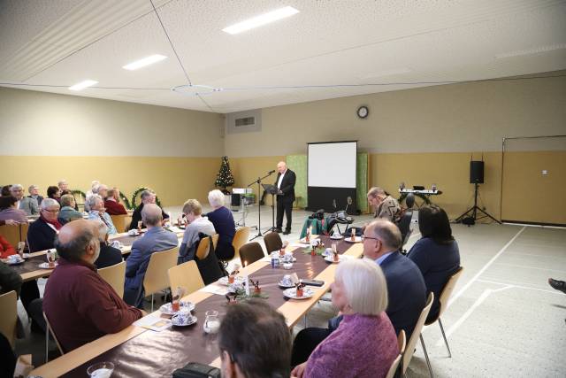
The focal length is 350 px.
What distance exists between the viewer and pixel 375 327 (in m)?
1.51

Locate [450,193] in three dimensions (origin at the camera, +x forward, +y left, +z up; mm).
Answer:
(9867, -4677, -123)

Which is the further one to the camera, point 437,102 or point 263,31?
point 437,102

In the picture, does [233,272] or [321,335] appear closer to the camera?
[321,335]

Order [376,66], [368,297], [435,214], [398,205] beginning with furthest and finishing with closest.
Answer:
[376,66]
[398,205]
[435,214]
[368,297]

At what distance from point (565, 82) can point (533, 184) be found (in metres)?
2.45

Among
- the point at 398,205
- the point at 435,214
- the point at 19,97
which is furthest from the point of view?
the point at 19,97

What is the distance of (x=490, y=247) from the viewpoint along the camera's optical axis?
6684 mm

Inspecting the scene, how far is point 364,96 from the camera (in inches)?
439

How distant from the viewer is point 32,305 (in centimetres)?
310

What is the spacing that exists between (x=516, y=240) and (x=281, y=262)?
627 cm

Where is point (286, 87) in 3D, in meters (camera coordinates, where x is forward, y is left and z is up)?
(9.84, -0.09, 2.83)

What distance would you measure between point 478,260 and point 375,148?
5.85m

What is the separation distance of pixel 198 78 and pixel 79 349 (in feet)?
25.7

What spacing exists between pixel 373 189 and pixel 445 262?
2.40 metres

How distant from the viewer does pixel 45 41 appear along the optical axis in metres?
5.77

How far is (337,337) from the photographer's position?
1.51 meters

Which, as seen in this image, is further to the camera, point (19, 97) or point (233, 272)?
point (19, 97)

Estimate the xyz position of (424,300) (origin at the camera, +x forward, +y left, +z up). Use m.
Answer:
(2.14, -0.85, -0.67)

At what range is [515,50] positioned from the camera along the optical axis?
677cm

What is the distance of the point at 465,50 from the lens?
6688 mm

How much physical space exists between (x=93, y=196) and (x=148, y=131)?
26.9ft

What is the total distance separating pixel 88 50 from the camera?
640 centimetres
